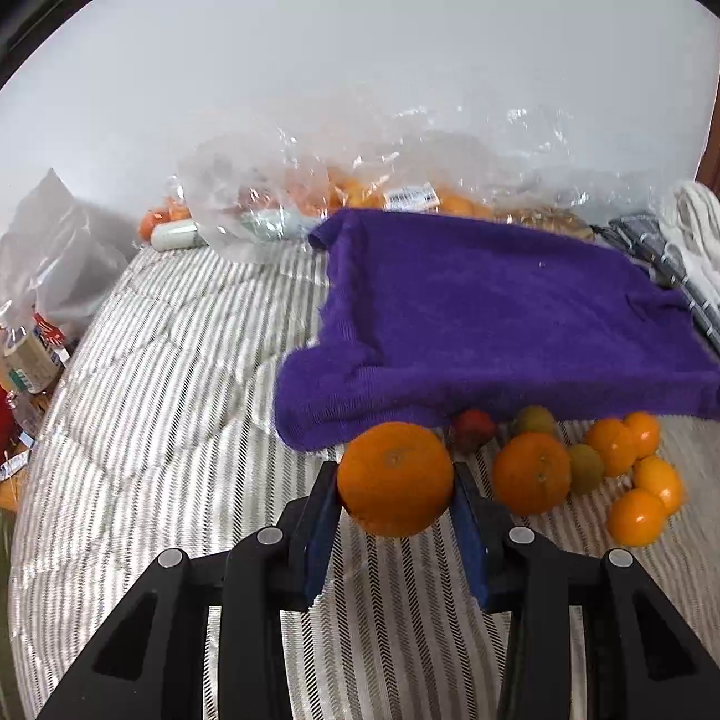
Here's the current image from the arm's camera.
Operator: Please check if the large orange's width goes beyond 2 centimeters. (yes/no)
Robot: Yes
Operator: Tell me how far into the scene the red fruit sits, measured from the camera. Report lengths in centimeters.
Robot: 16.8 centimeters
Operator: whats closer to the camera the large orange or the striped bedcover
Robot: The large orange
